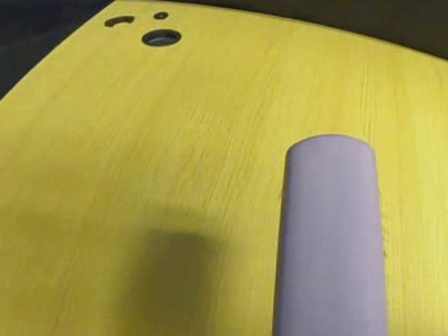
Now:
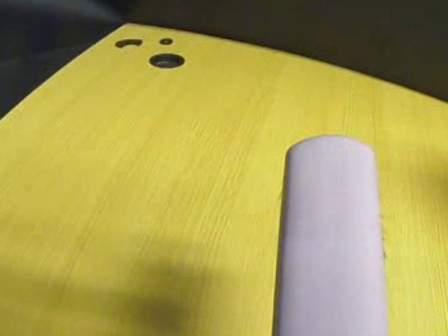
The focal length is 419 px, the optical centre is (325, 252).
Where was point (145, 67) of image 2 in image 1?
[138, 46]
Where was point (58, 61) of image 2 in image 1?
[49, 42]
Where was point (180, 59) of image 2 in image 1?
[177, 35]
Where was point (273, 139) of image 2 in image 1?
[283, 117]
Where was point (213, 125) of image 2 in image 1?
[216, 107]
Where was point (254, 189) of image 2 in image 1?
[264, 182]
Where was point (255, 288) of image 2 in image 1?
[269, 299]
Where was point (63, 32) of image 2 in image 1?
[52, 12]
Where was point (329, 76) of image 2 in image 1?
[343, 43]
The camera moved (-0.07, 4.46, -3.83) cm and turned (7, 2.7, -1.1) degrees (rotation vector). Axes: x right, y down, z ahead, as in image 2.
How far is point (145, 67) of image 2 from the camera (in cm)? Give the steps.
In image 1: (138, 46)
Lens distortion: too large to triangulate
Depth by eye ~ 52.2 cm
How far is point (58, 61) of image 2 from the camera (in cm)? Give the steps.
In image 1: (49, 42)
Lens distortion: too large to triangulate
Depth by eye ~ 54.6 cm
